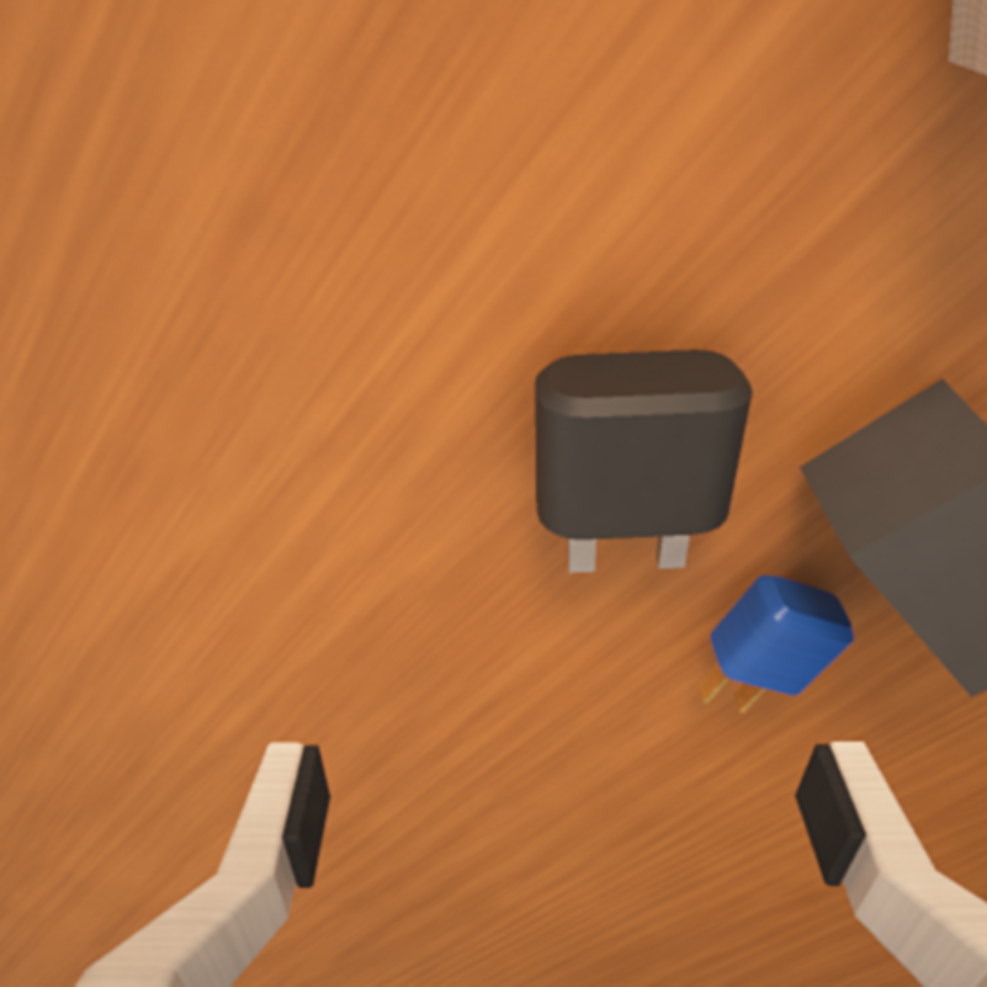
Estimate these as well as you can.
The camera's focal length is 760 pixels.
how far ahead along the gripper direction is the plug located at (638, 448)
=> ~60 millimetres
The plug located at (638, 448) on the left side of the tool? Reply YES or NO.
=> NO
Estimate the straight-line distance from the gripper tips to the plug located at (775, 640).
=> ~102 millimetres
